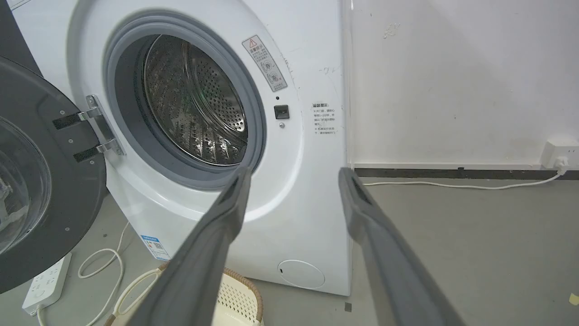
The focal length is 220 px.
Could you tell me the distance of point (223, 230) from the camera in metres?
0.078

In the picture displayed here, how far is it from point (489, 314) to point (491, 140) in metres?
0.561

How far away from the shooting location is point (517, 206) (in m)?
0.683

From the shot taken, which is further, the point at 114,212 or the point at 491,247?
the point at 114,212

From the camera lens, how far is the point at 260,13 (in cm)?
27.0

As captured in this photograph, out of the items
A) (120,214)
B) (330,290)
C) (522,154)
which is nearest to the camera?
(330,290)

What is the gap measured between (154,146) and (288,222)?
1.164 ft

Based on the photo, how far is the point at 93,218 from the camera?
48.8cm

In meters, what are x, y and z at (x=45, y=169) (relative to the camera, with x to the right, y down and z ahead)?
(-0.468, 0.015, 0.407)

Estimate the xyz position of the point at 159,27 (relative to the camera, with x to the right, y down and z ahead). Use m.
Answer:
(-0.195, -0.204, 0.330)

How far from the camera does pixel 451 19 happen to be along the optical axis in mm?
609

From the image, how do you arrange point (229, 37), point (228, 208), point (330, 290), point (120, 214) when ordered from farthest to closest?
1. point (120, 214)
2. point (330, 290)
3. point (229, 37)
4. point (228, 208)

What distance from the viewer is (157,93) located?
1.619ft

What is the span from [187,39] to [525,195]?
3.541 ft

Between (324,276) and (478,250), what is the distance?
45.4 cm

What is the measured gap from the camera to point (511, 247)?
1.895 feet

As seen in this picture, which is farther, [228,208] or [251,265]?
[251,265]

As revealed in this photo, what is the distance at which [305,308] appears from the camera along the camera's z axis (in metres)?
0.544

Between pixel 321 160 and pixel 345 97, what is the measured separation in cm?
10.1

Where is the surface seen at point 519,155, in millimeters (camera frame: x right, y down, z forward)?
(815, -19, 738)

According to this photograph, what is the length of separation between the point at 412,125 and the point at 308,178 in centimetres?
61.8

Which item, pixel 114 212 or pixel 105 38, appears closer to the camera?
pixel 105 38

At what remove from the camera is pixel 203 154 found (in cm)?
55.8
